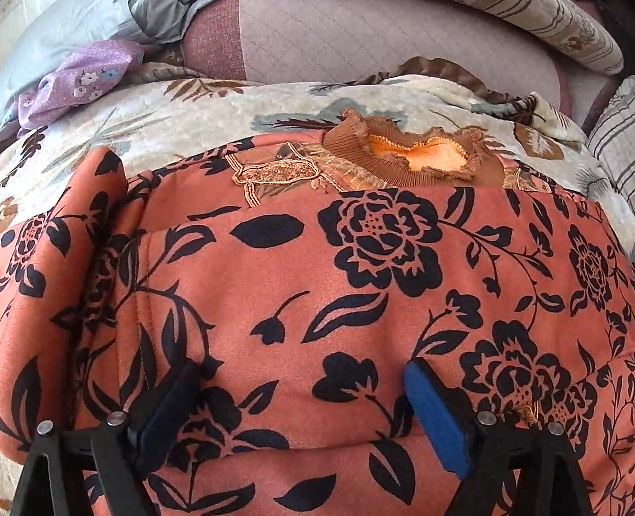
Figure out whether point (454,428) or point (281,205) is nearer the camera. Point (454,428).
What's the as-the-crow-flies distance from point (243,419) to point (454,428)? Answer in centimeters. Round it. ~7 cm.
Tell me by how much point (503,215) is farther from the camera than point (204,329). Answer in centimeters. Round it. ~5 cm.
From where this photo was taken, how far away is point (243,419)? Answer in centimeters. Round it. ~9 cm.
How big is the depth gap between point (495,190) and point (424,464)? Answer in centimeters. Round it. ~8 cm.
